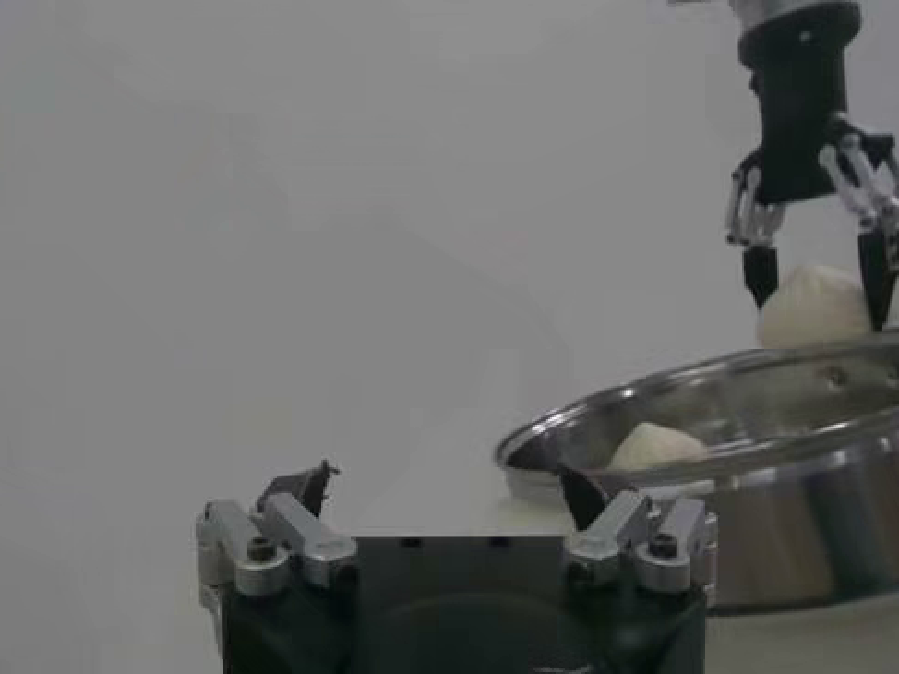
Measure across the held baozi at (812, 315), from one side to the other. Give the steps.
Physical size ≈ 4.9 cm
Edges: (807, 267), (816, 344)
Size in the image = √((816 - 807)² + (344 - 267)²) = 78 px
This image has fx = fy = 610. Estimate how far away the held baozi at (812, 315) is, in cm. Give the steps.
Depth = focal length × physical size / size in the image = 610 × 4.9 / 78 = 38.3 cm
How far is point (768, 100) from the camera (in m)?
0.39
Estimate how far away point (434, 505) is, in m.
0.68
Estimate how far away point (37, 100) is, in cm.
61.6
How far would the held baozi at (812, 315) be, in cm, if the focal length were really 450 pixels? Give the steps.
Depth = focal length × physical size / size in the image = 450 × 4.9 / 78 = 28.3 cm
